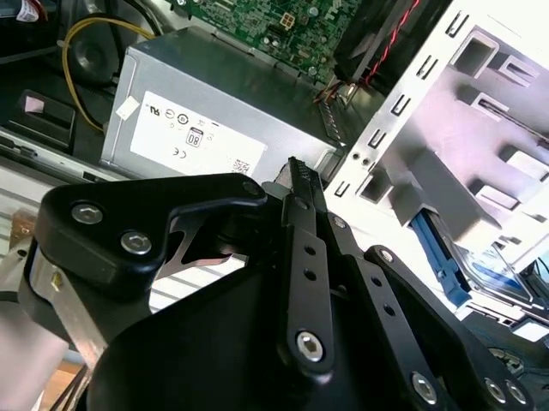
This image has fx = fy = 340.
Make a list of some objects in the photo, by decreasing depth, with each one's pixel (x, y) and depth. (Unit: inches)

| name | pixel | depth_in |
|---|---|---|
| green circuit board | [304, 35] | 12.0 |
| yellow cable | [84, 23] | 10.7 |

